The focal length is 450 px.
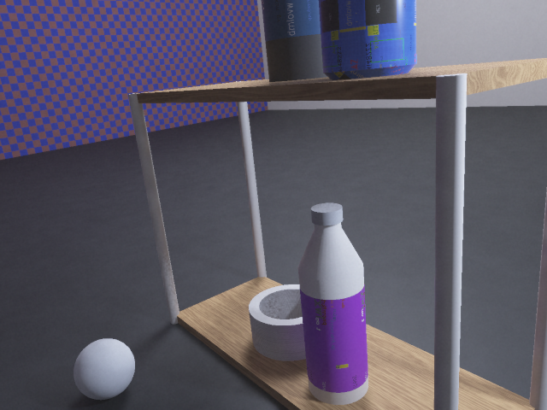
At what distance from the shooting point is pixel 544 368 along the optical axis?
412 millimetres

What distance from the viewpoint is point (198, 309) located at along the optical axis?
67.2 cm

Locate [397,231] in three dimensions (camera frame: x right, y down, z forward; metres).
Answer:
(0.255, 0.056, 0.926)

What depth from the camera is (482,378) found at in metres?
0.473

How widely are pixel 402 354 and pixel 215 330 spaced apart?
247mm

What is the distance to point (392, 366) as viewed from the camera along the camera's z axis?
0.505 meters

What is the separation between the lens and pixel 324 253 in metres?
0.421

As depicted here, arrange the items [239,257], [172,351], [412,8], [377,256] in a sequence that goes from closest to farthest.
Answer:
1. [412,8]
2. [172,351]
3. [377,256]
4. [239,257]

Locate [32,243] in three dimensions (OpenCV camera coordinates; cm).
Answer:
(-58.0, 9.4, 108.2)

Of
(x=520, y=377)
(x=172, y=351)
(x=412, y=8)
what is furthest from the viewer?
(x=172, y=351)

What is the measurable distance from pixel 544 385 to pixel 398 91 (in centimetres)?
32.8

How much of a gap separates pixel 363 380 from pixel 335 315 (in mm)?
89

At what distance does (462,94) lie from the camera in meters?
0.240

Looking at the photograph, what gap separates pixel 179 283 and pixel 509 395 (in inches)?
20.99

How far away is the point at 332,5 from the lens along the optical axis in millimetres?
312

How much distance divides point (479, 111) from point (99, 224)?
2226 mm

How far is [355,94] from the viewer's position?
0.977 ft

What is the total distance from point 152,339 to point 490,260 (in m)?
0.562

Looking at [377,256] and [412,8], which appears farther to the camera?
[377,256]

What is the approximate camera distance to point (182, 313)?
2.180 feet

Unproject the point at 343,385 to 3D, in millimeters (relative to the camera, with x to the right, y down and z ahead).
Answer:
(70, 181, 450)

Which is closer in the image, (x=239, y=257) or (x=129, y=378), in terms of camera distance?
(x=129, y=378)
